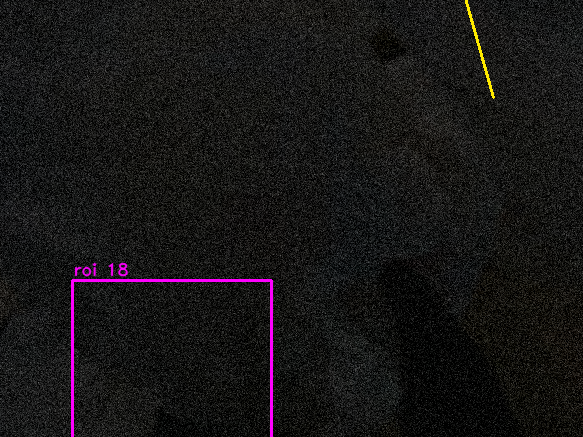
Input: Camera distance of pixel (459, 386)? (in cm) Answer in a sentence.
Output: Pixel (459, 386) lies at roughly 6.9 centimeters from the camera.
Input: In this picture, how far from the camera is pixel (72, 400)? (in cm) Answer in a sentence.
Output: Pixel (72, 400) appears at a camera distance of 10.8 centimeters.
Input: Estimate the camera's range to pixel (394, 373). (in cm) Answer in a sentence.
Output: From the viewpoint of this photo, pixel (394, 373) is 7.7 centimeters away.
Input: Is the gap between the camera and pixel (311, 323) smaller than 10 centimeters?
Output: Yes.
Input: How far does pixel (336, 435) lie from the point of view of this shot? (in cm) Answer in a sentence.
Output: The photo places pixel (336, 435) at a depth of 7.6 centimeters.
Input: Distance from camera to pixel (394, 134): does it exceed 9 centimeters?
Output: Yes.
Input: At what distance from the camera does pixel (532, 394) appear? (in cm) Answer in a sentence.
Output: The camera is separated from pixel (532, 394) by 11.0 centimeters.
